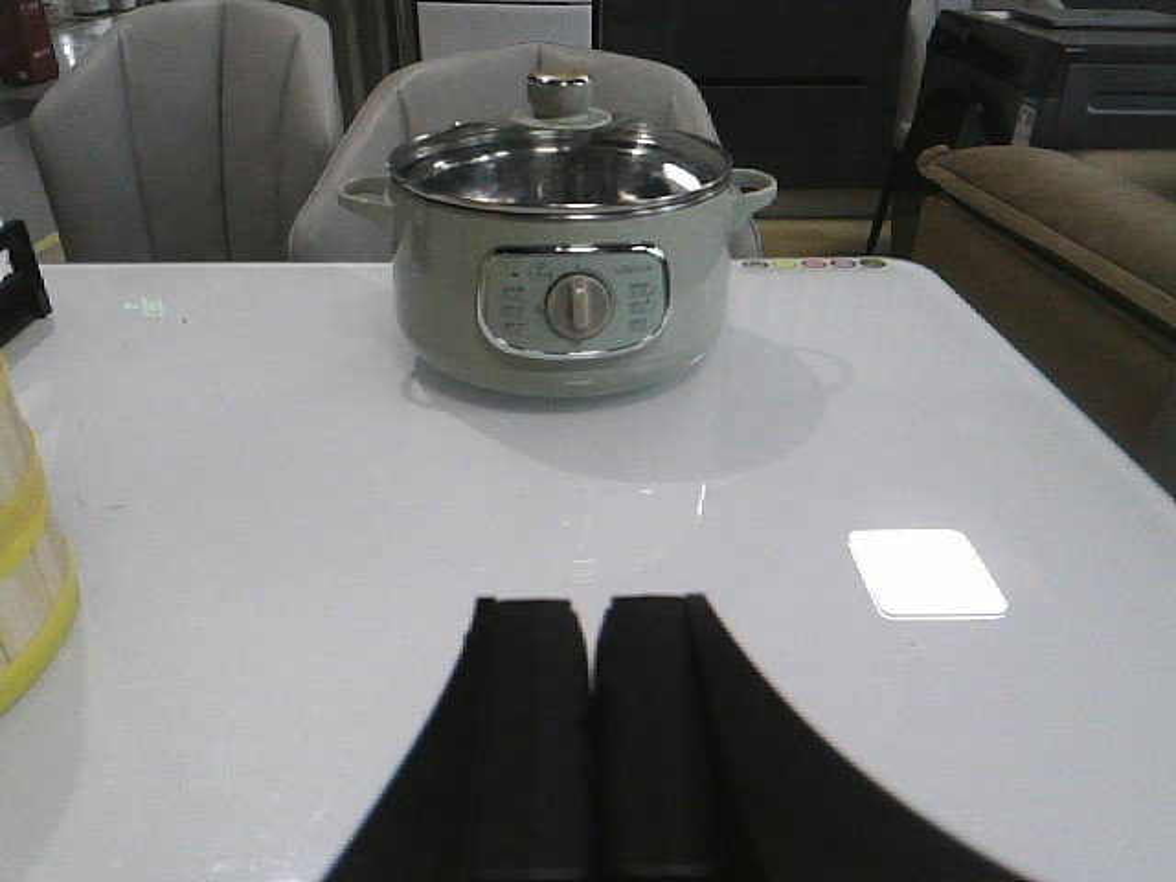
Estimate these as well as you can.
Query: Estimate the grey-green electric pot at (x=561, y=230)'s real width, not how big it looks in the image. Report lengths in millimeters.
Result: 255 millimeters or so.
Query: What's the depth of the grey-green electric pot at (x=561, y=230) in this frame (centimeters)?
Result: Somewhere near 53.8 centimeters.
